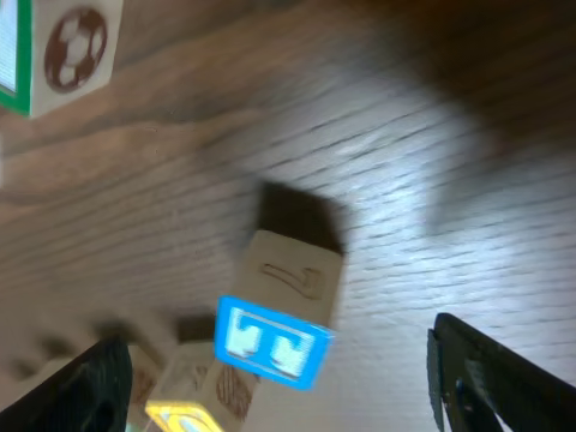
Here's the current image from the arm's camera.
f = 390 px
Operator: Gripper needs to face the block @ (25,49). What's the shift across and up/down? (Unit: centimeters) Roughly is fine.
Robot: left by 5 centimetres, up by 7 centimetres
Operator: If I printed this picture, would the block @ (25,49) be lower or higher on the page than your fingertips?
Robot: higher
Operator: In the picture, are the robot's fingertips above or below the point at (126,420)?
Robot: above
